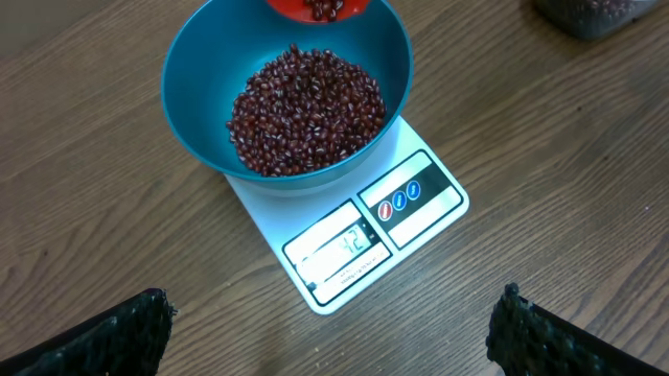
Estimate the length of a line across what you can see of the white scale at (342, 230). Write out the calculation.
Physical span ≈ 15.1 cm
Edges: (272, 249), (427, 146)
Span in the image = √((427 - 272)² + (249 - 146)²) = 186 px
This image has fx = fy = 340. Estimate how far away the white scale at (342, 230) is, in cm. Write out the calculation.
Distance = focal length · physical span / span in the image = 340 · 15.1 / 186 = 27.6 cm
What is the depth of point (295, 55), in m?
0.29
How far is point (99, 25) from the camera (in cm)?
39.2
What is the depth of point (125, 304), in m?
0.08
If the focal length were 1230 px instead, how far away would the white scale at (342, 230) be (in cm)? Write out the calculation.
Distance = focal length · physical span / span in the image = 1230 · 15.1 / 186 = 99.9 cm
